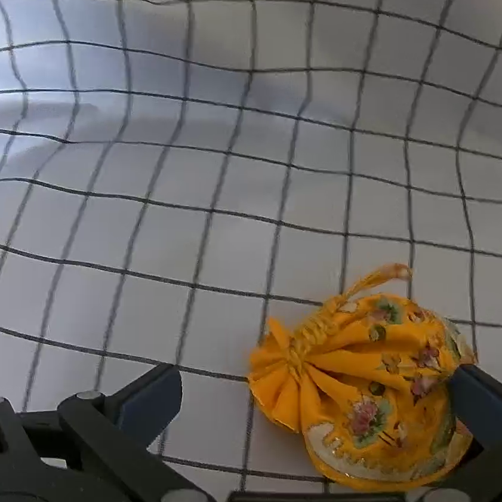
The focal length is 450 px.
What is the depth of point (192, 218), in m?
0.213
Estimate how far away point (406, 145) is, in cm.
26.5
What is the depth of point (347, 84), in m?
0.241
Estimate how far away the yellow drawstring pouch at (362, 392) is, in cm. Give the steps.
Real span ≈ 7.0 cm
Edges: (304, 438), (451, 323)
Apparent span = √((451 - 304)² + (438 - 323)²) = 187 px
Distance from the camera = focal length × real span / apparent span = 450 × 7.0 / 187 = 16.8 cm
